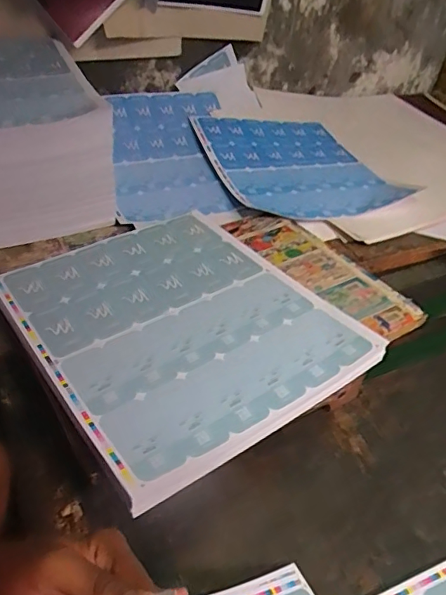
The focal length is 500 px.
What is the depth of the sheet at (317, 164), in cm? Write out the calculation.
Edges: (218, 177), (417, 187)
Physical size ~ 40.9 cm
Size in pixels = sqrt((417 - 218)**2 + (187 - 177)**2) = 199 px
Distance = focal length * physical size / size in pixels = 500 * 40.9 / 199 = 102.8 cm
